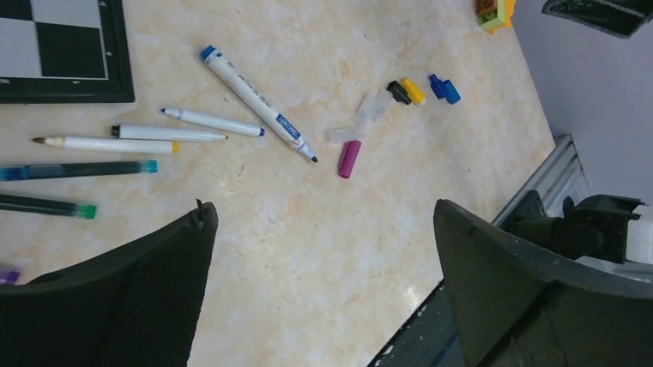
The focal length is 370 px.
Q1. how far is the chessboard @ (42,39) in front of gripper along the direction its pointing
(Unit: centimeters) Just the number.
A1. 12.4

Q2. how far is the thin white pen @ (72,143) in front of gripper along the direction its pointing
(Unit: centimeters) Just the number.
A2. 8.3

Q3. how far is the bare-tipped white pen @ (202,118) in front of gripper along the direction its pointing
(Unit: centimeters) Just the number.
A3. 13.5

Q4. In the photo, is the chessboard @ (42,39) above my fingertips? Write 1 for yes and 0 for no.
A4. 1

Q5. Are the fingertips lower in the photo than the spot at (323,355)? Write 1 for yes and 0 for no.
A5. 0

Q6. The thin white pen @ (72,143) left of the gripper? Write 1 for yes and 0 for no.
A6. 1

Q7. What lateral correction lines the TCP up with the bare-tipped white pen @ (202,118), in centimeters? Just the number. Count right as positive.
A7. -10.1

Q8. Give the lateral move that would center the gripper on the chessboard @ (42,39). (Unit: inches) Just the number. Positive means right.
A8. -7.0

